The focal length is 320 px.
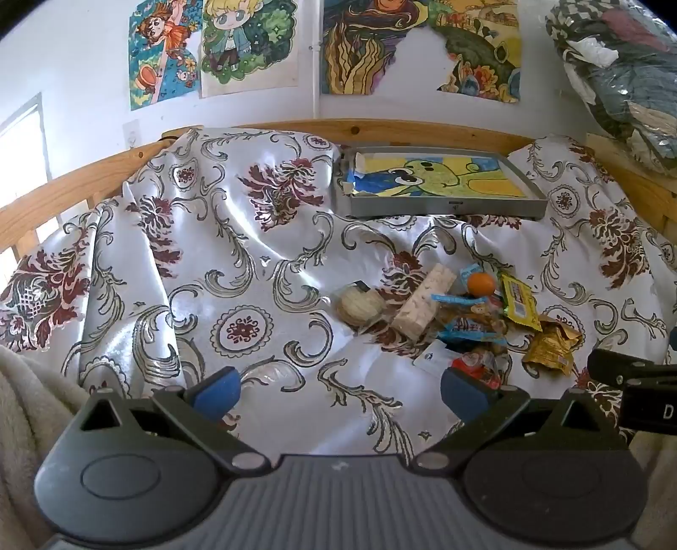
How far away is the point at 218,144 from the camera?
0.497 meters

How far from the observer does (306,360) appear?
0.989 feet

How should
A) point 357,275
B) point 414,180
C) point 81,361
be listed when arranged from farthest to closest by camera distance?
1. point 414,180
2. point 357,275
3. point 81,361

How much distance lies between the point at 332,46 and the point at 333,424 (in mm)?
786

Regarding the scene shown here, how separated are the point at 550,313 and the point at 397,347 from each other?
0.720 ft

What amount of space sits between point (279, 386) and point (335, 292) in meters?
0.154

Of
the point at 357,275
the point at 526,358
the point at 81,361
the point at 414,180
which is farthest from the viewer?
the point at 414,180

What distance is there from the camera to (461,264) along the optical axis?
431 mm

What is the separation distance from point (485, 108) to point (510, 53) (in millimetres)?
195

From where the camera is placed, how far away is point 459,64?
595 mm

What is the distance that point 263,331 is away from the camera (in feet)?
1.072

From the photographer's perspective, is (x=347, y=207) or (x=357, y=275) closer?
(x=357, y=275)

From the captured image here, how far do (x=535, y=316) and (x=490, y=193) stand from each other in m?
0.304

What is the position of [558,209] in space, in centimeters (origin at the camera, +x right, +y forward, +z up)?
(40.9, 47.4, 15.9)

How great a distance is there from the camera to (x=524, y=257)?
0.414 metres

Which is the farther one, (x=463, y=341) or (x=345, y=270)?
(x=345, y=270)

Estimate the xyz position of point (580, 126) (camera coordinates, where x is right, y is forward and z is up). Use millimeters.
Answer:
(711, 630, 500)

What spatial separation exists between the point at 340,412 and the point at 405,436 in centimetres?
5.7

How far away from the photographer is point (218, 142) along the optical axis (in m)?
0.500

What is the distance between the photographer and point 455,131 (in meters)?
0.637

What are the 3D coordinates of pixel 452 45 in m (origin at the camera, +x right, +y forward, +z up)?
(0.277, 0.566, 0.622)

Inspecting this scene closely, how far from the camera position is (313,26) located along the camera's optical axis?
55.3 cm

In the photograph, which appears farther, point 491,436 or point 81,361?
point 81,361
